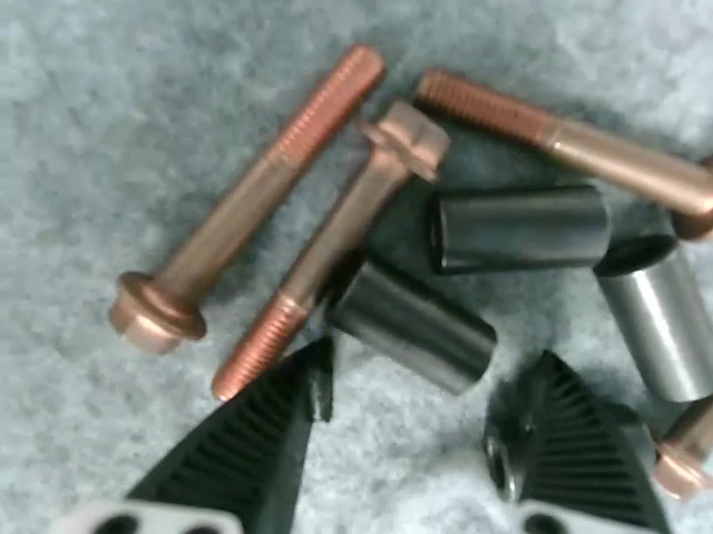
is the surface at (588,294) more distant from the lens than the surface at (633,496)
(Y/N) Y
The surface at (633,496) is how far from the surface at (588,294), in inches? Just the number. 1.6
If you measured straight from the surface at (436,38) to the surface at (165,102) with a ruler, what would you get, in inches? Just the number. 1.9
